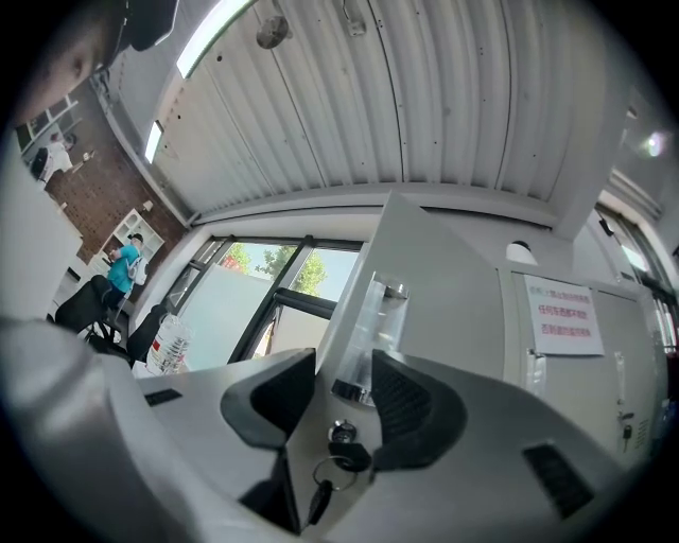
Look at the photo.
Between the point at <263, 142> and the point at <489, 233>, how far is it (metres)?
I get 2.047 m.
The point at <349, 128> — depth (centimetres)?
The point at <349, 128> sits about 96.6 cm away.
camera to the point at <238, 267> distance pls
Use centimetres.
About 195.0 cm.
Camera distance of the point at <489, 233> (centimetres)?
81.7 cm or so.
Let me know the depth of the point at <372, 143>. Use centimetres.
About 100.3 cm.
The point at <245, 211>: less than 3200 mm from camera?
yes
